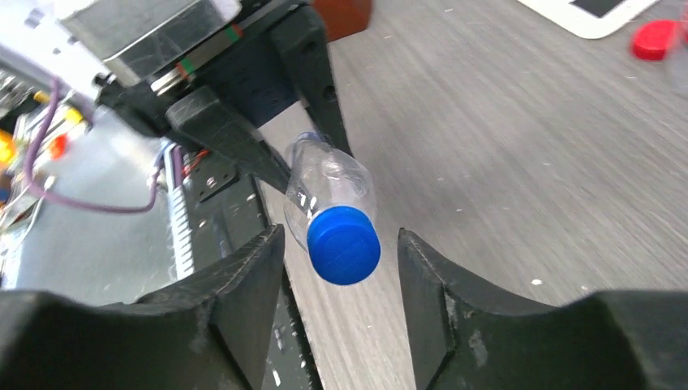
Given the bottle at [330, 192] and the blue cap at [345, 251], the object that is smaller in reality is the blue cap.
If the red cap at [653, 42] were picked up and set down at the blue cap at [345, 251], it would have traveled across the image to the left.
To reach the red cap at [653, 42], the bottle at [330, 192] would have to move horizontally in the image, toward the right.
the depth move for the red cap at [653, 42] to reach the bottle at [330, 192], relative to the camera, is closer
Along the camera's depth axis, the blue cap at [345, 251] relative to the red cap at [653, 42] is closer.
